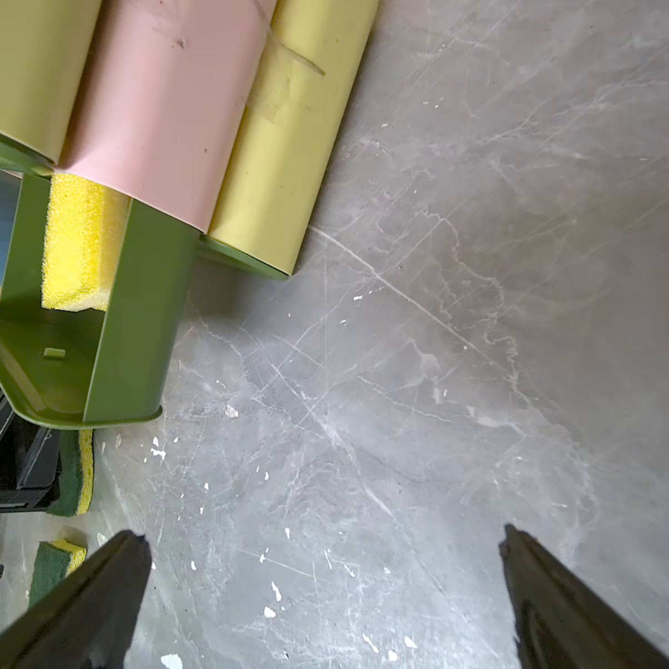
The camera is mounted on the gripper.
Q1. Give the straight-line distance between the dark green drawer at column 125, row 324 and the tool tip. Use millimetres. Number only.
A1. 149

Q2. How far away is the yellow sponge at column 77, row 243 from the hand's fingertips in millimetres? Number only.
A2. 216

